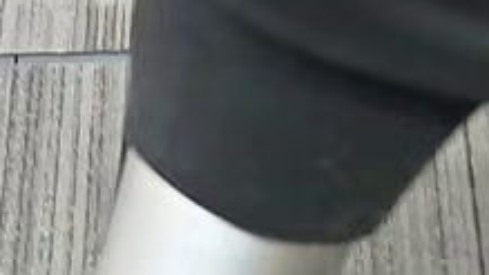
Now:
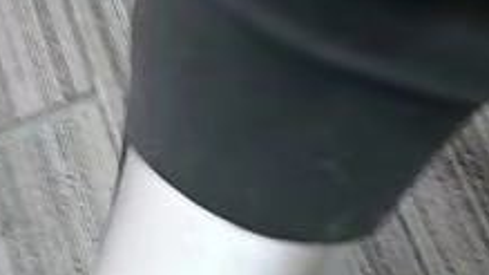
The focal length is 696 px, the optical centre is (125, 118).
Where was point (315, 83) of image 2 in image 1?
on the gripper
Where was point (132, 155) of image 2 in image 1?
on the gripper
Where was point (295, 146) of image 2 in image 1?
on the gripper
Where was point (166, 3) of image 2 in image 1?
on the gripper
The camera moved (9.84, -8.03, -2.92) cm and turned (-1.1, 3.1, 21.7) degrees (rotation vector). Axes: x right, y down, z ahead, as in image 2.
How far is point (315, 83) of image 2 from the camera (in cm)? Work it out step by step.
In image 1: it moves with the camera, so can't triangulate
Depth ≈ 6.9 cm
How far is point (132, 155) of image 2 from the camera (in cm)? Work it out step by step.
In image 1: it moves with the camera, so can't triangulate
Depth ≈ 9.8 cm
